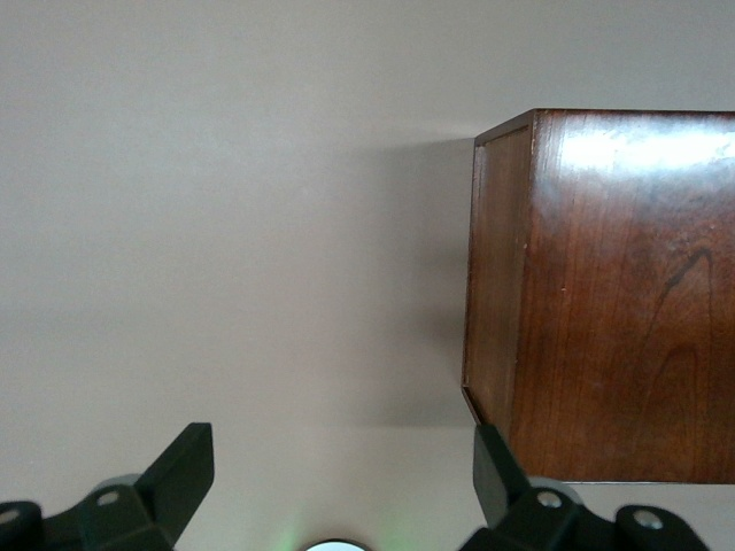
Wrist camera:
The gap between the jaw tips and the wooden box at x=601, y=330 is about 0.319 m.
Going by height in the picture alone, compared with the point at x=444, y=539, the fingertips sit higher.
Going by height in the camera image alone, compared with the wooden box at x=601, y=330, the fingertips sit lower.
